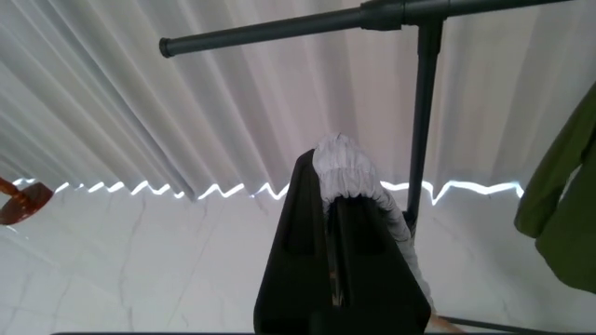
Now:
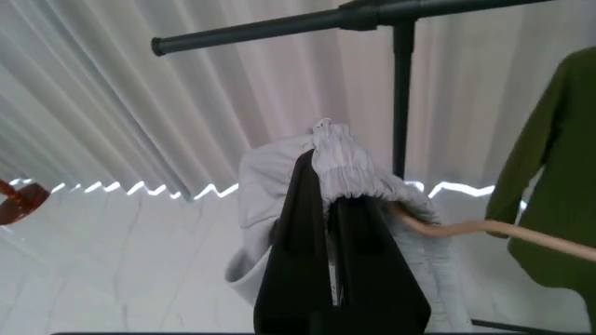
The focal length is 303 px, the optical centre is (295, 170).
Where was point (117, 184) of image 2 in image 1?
[121, 184]
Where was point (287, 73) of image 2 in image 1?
[293, 72]
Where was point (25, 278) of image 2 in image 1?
[30, 279]
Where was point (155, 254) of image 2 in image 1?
[160, 255]
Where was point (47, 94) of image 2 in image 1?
[50, 94]
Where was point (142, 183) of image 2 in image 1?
[145, 183]
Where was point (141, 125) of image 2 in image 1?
[144, 125]
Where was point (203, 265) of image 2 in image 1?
[208, 266]
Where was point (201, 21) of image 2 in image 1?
[206, 22]
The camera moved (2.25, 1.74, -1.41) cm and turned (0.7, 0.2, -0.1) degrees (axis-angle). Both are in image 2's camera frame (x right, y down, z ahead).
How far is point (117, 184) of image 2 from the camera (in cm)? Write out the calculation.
In image 1: (121, 184)
Lens distortion: small
Corrected for the turn = (121, 184) rotated by (-0.7, -0.2, 0.1) degrees = (119, 187)
Disparity in y = 187 - 184 = 3 px, too small to triangulate
Depth by eye: about 191.3 cm
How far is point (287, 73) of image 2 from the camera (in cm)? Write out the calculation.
In image 1: (293, 72)
Lens distortion: small
Corrected for the turn = (293, 72) rotated by (-0.7, -0.2, 0.1) degrees = (292, 76)
Disparity in x = 292 - 287 = 5 px, too small to triangulate
Depth by eye: about 114.8 cm
